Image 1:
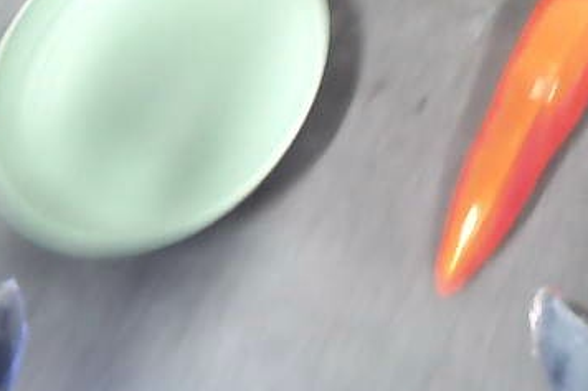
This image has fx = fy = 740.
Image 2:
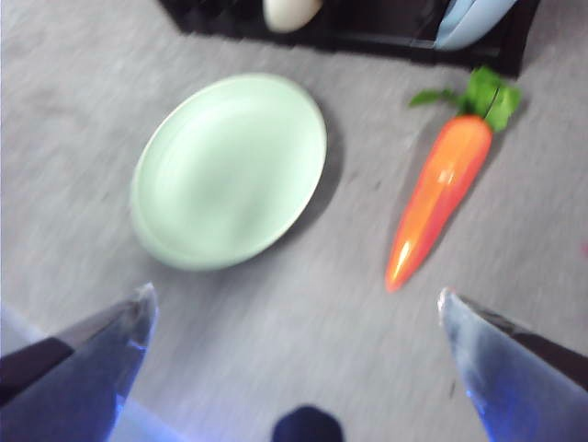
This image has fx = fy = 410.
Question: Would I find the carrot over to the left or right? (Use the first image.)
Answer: Right

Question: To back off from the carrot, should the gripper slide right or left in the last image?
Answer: Left

